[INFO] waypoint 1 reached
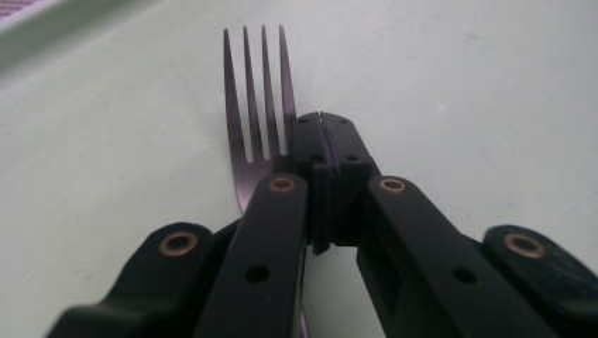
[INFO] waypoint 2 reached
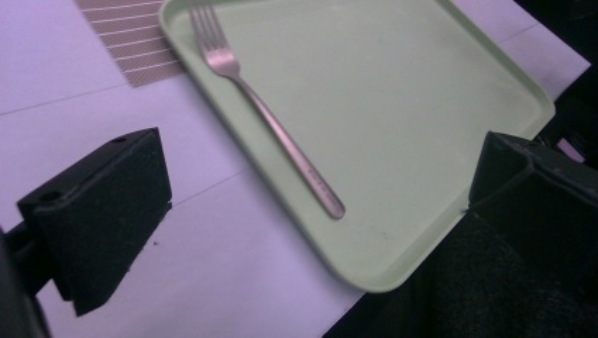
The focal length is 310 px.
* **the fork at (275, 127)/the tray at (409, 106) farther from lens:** the tray
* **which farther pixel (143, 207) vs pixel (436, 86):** pixel (436, 86)
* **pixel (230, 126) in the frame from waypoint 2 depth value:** 0.204 m
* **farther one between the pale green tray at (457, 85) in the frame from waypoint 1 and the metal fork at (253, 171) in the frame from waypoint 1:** the pale green tray
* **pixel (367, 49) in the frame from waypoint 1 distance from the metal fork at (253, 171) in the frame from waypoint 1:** 0.067 m
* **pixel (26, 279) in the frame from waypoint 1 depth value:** 0.087 m
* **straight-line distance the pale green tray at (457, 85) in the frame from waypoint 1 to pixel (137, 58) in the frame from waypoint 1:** 0.122 m
